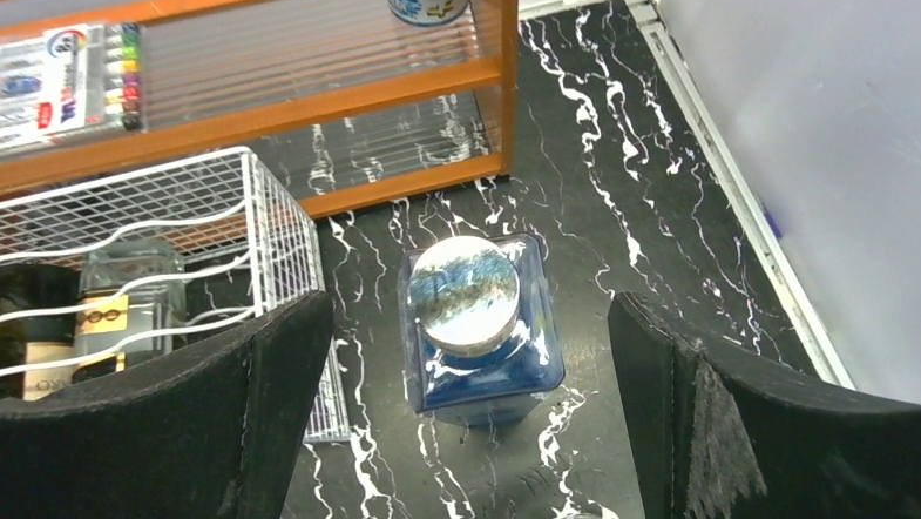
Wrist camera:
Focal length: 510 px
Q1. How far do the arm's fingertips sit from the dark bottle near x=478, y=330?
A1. 0.9 cm

